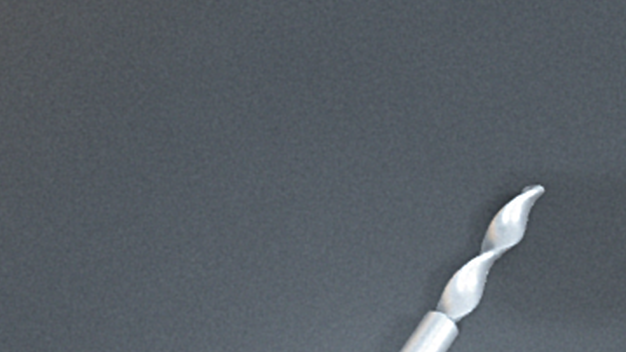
[request] Distance between the spot at (501, 246) and the spot at (285, 164) please
(1) 6.9 cm
(2) 17.4 cm
(3) 10.9 cm
[reply] (1) 6.9 cm
[request] How far does the spot at (133, 227) lie from the point of view of this shot?
(1) 8.7 cm
(2) 13.2 cm
(3) 29.9 cm
(4) 19.9 cm
[reply] (4) 19.9 cm
[request] Depth of the spot at (187, 321) from the viewer?
(1) 36.8 cm
(2) 18.1 cm
[reply] (2) 18.1 cm
[request] Tell me which of the spot at (501, 246) and the spot at (309, 39) is more distant from the lens.
(1) the spot at (501, 246)
(2) the spot at (309, 39)
[reply] (2) the spot at (309, 39)
[request] Can you measure the spot at (386, 243) to the spot at (443, 136)?
(1) 12.0 cm
(2) 4.1 cm
(3) 2.4 cm
(4) 7.0 cm
[reply] (2) 4.1 cm
